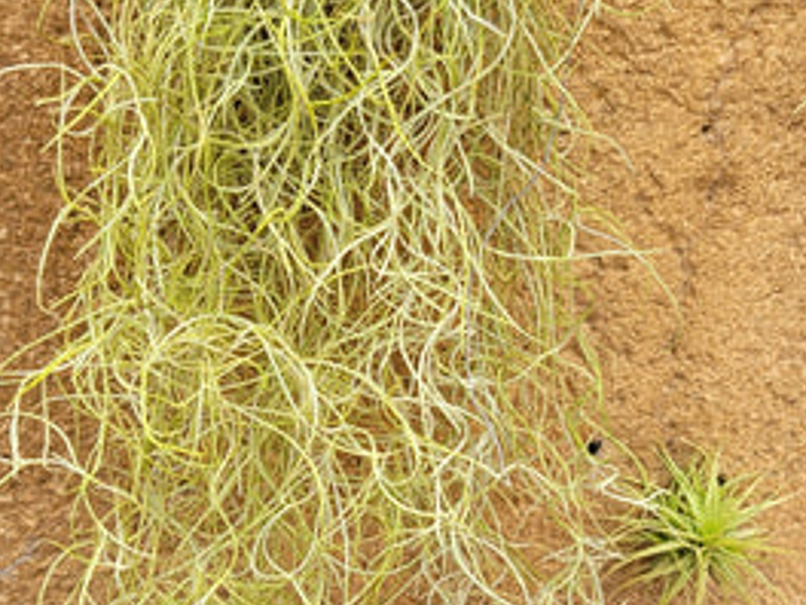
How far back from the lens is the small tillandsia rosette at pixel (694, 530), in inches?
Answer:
31.4 inches.
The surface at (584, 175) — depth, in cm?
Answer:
74.0 centimeters.
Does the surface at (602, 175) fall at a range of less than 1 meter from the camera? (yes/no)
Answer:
Yes.
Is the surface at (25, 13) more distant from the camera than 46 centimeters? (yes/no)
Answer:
Yes.
